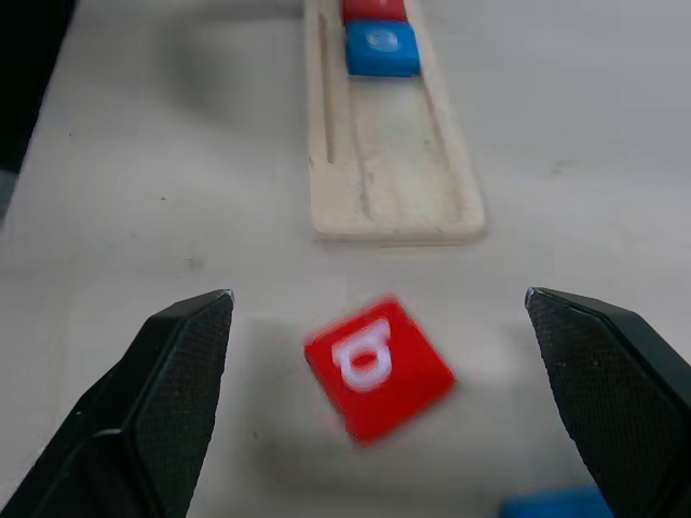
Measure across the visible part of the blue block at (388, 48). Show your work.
Real size ≈ 3.1 cm
Endpoints: (347, 48), (417, 48)
Apparent size = 417 − 347 = 70 px
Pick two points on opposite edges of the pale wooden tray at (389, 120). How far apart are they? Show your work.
Real size ≈ 6.1 cm
Endpoints: (309, 123), (455, 118)
Apparent size = √((455 − 309)² + (123 − 118)²) = 146 px
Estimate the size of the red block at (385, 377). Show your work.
Real size ≈ 3.1 cm
Endpoints: (351, 319), (409, 418)
Apparent size = √((409 − 351)² + (418 − 319)²) = 115 px
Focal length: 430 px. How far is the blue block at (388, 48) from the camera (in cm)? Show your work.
Distance = focal length × real size / apparent size = 430 × 3.1 / 70 = 19.0 cm
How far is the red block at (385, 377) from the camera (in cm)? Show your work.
Distance = focal length × real size / apparent size = 430 × 3.1 / 115 = 11.6 cm
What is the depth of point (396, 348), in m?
0.119
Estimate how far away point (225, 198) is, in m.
0.149
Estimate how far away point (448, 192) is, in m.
0.156
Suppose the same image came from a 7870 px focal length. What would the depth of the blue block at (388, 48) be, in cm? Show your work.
Distance = focal length × real size / apparent size = 7870 × 3.1 / 70 = 348.5 cm
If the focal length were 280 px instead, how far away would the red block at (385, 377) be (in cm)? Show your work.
Distance = focal length × real size / apparent size = 280 × 3.1 / 115 = 7.5 cm
